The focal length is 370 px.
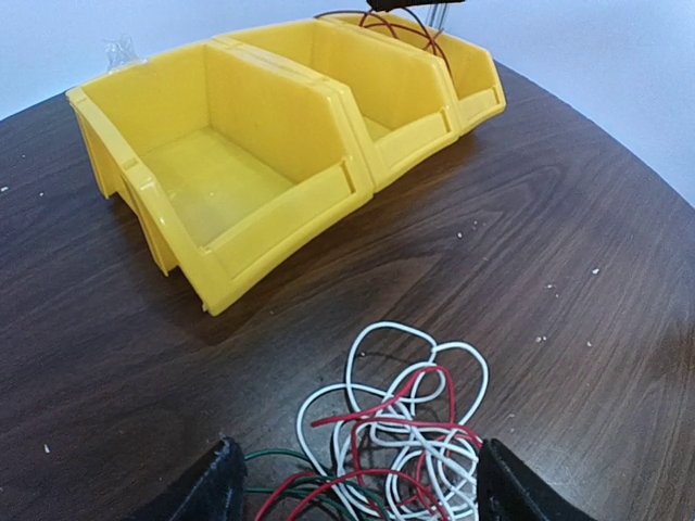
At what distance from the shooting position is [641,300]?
24.5cm

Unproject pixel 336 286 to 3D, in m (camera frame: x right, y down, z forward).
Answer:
(-0.011, 0.008, 0.206)

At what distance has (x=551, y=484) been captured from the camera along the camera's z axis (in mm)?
149

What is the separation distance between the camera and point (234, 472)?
8.6 cm

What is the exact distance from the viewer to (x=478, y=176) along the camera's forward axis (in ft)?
0.984

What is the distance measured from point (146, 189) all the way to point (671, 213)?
56.0 cm

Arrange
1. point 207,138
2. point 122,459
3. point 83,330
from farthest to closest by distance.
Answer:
1. point 207,138
2. point 83,330
3. point 122,459

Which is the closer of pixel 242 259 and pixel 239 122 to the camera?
pixel 242 259

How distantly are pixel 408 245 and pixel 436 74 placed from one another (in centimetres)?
13.9

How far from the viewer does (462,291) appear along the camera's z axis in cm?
21.8

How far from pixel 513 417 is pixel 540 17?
0.667 m

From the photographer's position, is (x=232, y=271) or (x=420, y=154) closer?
(x=232, y=271)

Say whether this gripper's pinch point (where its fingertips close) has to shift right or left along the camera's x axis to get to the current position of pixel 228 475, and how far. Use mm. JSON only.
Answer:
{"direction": "left", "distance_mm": 34}

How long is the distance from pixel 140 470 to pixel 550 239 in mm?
310

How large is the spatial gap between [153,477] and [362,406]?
103 millimetres

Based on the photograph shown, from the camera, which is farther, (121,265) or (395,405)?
(121,265)

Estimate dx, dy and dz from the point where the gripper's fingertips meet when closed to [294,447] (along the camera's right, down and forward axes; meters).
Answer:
(-0.028, 0.025, 0.055)

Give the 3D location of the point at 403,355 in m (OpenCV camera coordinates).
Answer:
(0.024, 0.043, 0.185)

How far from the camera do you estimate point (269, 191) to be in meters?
0.240

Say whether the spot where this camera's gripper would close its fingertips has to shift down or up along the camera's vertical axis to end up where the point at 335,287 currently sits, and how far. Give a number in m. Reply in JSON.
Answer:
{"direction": "up", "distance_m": 0.045}

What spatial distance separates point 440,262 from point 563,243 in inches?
4.81

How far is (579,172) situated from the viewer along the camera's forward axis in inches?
13.88

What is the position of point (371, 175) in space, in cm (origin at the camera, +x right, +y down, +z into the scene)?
(0.9, -5.9, 21.7)

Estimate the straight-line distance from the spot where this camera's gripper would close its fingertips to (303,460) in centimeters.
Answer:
6.5

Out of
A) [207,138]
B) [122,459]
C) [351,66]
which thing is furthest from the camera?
[351,66]

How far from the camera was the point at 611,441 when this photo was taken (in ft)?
0.546

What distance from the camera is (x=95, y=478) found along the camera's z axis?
118mm
